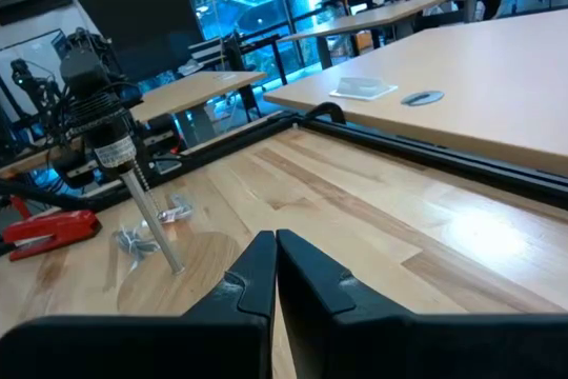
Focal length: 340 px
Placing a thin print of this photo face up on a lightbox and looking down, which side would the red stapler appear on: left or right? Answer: Left.
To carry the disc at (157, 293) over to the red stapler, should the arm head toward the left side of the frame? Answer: Yes.
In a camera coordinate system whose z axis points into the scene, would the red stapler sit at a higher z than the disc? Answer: Yes.
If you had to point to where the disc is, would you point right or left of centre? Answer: Left.
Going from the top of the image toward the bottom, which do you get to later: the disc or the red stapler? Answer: The disc.
